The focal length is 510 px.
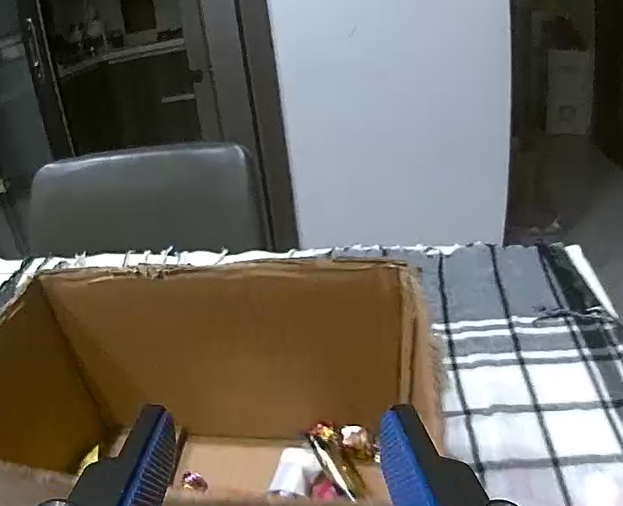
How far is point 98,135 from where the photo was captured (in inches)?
129.72

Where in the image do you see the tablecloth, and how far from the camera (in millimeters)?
[533, 395], 366 millimeters

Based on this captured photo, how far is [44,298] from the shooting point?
29.8 cm

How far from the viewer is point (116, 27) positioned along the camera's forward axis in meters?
3.433

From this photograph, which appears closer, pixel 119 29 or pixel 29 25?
pixel 29 25

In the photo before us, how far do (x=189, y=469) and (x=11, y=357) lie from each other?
14.7 centimetres

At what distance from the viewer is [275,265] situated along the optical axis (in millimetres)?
279

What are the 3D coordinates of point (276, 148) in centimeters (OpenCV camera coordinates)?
(-9.5, -28.3, 136.6)

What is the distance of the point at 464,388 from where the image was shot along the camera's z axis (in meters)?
0.383

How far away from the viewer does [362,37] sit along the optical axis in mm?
1182

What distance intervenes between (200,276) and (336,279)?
0.250 feet

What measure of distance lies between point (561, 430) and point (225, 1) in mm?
1320

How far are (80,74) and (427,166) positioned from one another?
2721 millimetres

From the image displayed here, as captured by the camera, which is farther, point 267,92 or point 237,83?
point 237,83

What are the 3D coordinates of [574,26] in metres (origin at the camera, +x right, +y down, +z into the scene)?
(1.763, -1.515, 2.817)

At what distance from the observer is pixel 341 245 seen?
1494 millimetres

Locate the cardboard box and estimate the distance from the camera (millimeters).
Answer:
[236, 337], 301 millimeters

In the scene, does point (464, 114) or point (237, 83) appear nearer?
point (464, 114)

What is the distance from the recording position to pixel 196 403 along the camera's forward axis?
33.5 centimetres
